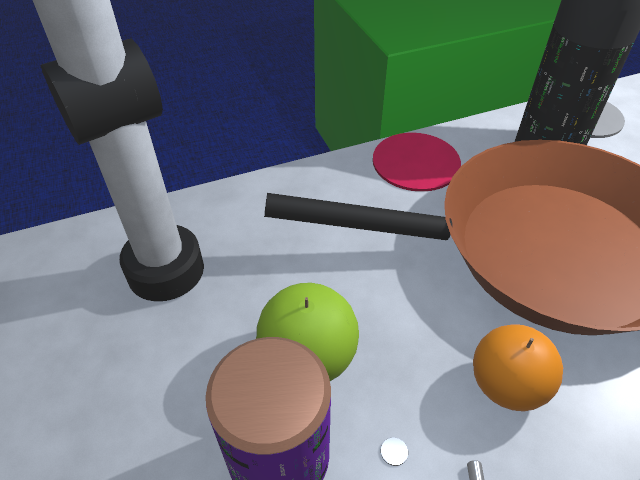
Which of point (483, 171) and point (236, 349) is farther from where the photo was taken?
point (483, 171)

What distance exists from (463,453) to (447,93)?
1.33m

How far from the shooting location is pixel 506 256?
0.52 meters

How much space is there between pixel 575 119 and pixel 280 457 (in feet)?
1.50

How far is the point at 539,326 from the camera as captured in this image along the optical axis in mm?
471

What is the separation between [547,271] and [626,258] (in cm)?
8.2

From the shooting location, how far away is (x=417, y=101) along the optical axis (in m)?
1.54

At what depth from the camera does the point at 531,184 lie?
23.11 inches

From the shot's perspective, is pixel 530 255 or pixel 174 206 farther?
pixel 174 206

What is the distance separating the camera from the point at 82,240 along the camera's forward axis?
54.0 cm

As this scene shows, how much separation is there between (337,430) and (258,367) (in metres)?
0.12

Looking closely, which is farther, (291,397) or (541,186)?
(541,186)

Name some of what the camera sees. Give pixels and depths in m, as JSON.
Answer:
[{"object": "can", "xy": [271, 411], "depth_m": 0.304}, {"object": "coaster", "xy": [416, 161], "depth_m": 0.615}]

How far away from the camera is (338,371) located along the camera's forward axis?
0.40 m

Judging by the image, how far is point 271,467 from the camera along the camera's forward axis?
30.8 centimetres

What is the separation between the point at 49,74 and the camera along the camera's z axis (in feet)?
1.08

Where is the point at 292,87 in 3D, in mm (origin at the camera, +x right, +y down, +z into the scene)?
(-121, -672, 2357)

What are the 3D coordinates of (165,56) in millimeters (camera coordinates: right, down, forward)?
(-733, -870, 2538)
